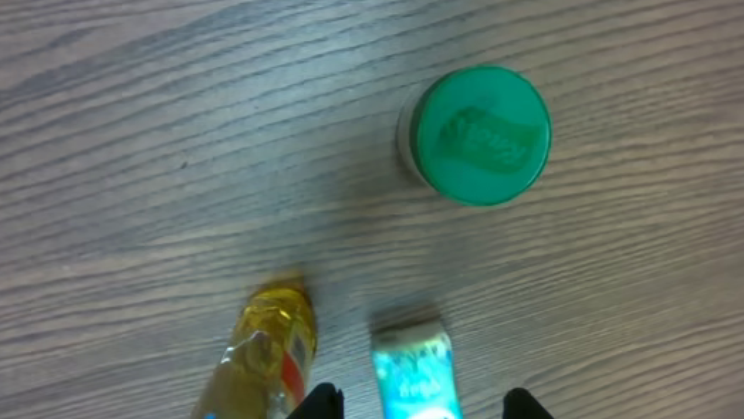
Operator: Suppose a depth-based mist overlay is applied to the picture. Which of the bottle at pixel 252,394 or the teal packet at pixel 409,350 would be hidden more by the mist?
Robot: the teal packet
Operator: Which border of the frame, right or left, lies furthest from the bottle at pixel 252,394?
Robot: right
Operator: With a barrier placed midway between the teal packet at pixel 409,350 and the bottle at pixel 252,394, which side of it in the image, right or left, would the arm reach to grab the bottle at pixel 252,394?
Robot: left
